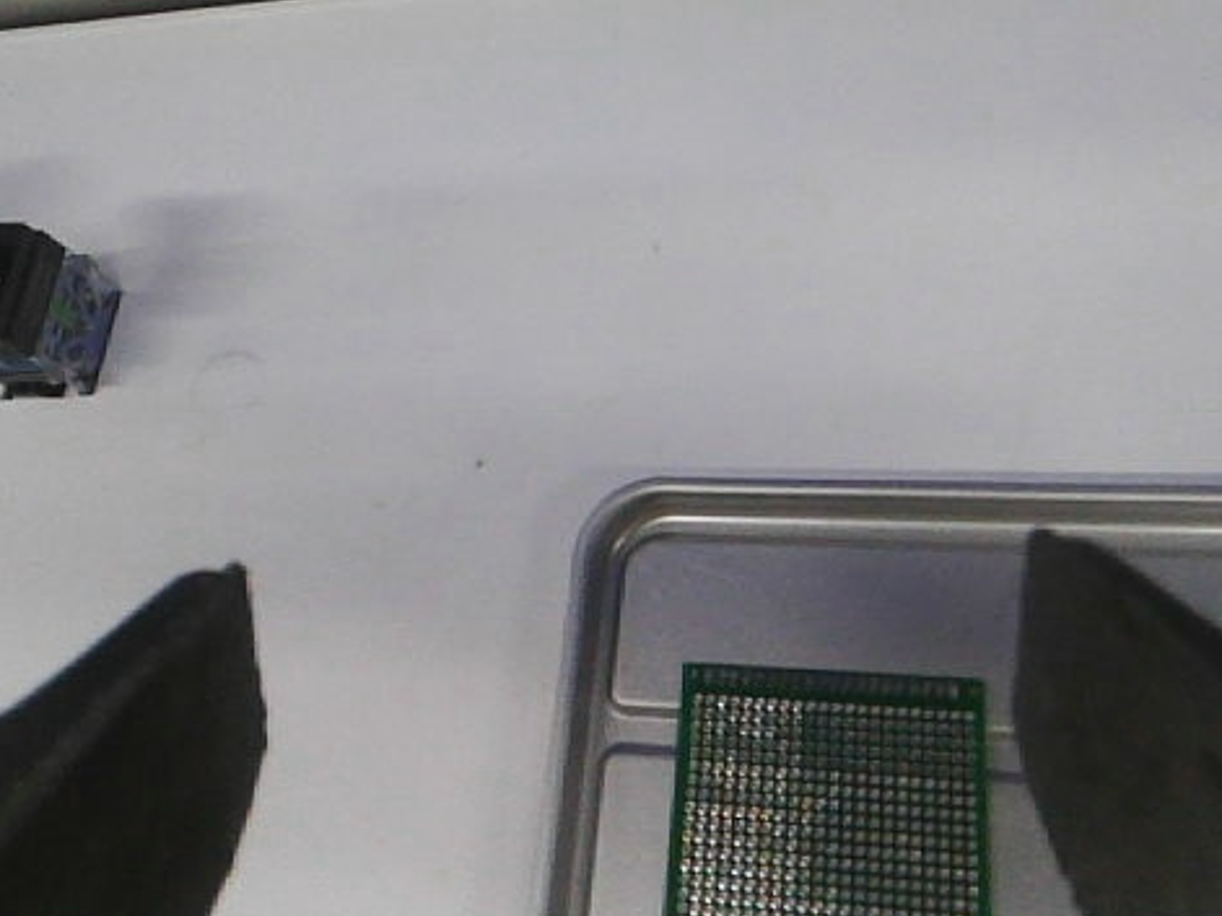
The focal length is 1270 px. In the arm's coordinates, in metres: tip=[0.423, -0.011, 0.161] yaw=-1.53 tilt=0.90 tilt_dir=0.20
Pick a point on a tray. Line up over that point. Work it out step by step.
Tray: pixel (865, 577)
Spot straight below the gripper: (803, 860)
Gap right in the image ≈ 0.018 m
Gap up in the image ≈ 0.052 m
Image right, in the arm's axes = (cos(yaw), sin(yaw)) = (cos(-1.53), sin(-1.53)) = (0.041, -0.999)
Image up, in the arm's axes = (-sin(yaw), cos(yaw)) = (0.999, 0.041)
Move = gap right × image right + gap up × image up = 0.018 × (0.041, -0.999) + 0.052 × (0.999, 0.041) = (0.053, -0.016) m
Target = tip + move = (0.423, -0.011) + (0.053, -0.016) = (0.476, -0.027) m
Length of the move = √(0.053² + (-0.016)²) = 0.055 m
Lined up before moving (within 0.02 m)? 0.055 ≥ 0.02, so no
